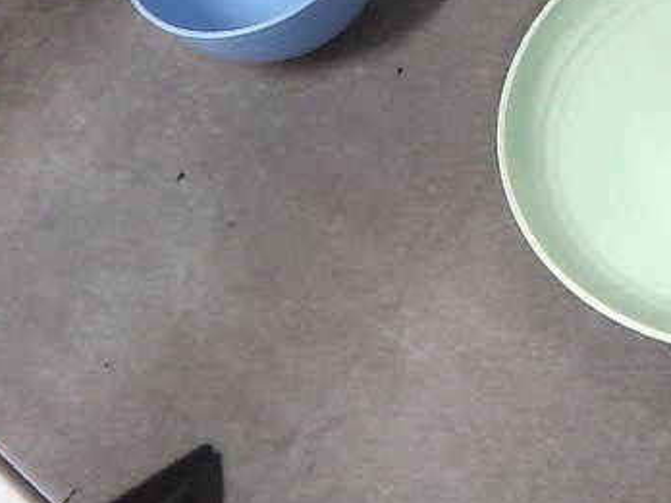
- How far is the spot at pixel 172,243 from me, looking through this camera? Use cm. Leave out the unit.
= 43.6
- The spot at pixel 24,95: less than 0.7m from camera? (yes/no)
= yes
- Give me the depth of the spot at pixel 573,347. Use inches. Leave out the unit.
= 13.3
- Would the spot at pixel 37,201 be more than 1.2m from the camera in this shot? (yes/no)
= no
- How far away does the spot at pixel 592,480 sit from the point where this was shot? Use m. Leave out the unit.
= 0.317
